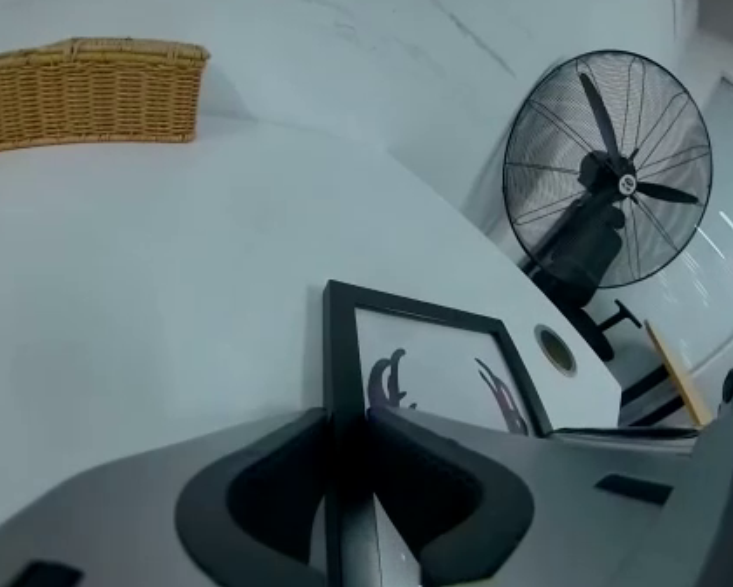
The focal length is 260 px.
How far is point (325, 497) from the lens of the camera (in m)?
0.098

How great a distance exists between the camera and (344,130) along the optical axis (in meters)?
0.444

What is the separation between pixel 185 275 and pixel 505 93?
0.780m

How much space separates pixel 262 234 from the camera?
0.175 m

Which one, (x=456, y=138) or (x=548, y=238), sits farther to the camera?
(x=548, y=238)

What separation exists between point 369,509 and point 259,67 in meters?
0.495

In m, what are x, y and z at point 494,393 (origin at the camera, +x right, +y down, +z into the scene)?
(0.083, 0.064, 0.157)

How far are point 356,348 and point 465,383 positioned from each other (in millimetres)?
72

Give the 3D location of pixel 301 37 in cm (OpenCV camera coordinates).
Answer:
(-8.8, -37.7, 28.3)

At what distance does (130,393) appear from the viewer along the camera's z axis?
7.7 centimetres

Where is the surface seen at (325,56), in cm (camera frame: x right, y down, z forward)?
(-5.7, -37.2, 32.2)

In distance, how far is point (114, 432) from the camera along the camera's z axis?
2.59 inches

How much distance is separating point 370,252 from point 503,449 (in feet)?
0.569

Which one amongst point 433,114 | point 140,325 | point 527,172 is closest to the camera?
point 140,325

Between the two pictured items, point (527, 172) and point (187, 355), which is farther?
point (527, 172)

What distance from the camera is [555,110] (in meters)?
0.568

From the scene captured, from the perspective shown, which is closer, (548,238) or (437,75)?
(437,75)

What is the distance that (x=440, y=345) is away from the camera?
161 millimetres

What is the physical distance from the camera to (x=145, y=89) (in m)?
0.159

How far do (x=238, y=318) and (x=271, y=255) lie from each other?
56mm

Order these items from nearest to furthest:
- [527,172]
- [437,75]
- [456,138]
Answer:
1. [437,75]
2. [456,138]
3. [527,172]

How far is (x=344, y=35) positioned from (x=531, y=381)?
1.656ft

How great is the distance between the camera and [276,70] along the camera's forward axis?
307 millimetres
